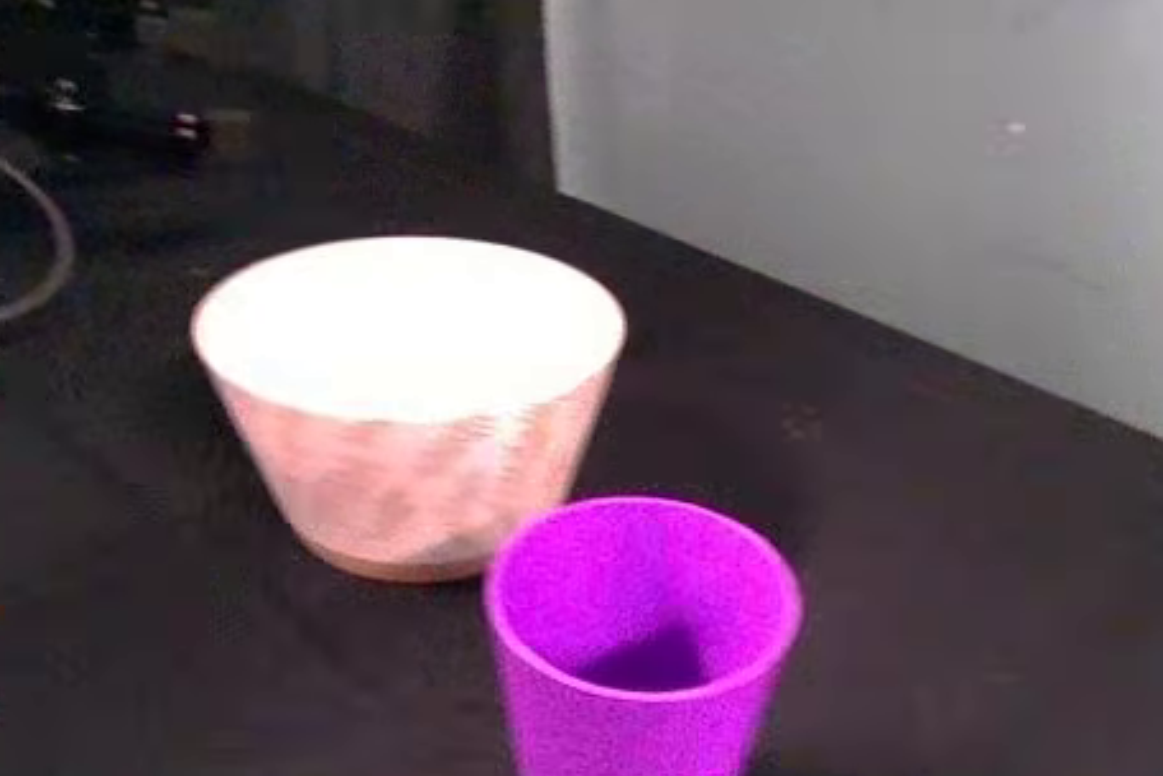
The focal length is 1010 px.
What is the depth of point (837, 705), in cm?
30.1
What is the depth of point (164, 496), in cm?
35.7
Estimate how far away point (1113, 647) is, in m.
0.33
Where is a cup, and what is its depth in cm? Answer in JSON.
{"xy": [643, 616], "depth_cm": 24.8}
